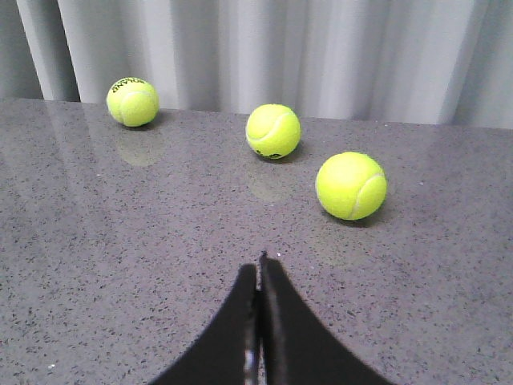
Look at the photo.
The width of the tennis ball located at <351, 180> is 6.5 cm.
